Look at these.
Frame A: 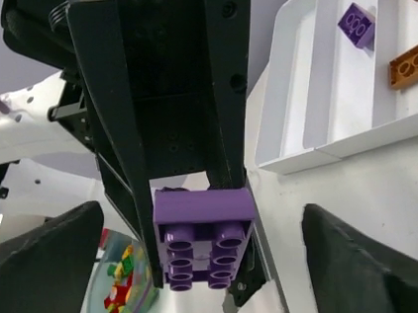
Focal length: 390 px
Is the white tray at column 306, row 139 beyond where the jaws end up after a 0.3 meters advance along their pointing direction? no
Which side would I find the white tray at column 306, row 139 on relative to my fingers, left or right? Should be right.
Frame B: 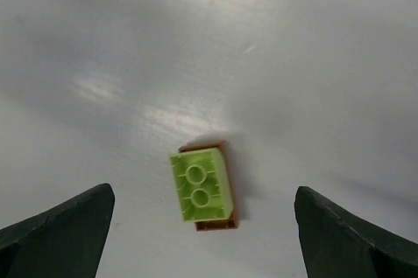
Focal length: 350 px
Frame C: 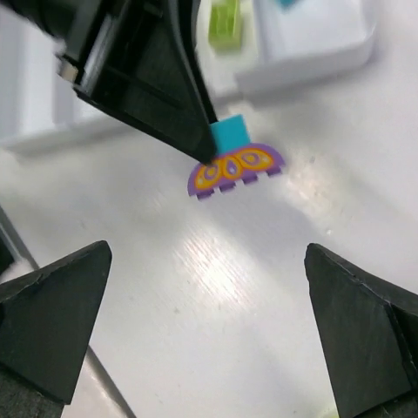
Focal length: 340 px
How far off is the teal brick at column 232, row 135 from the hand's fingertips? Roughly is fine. approx 0.08 meters
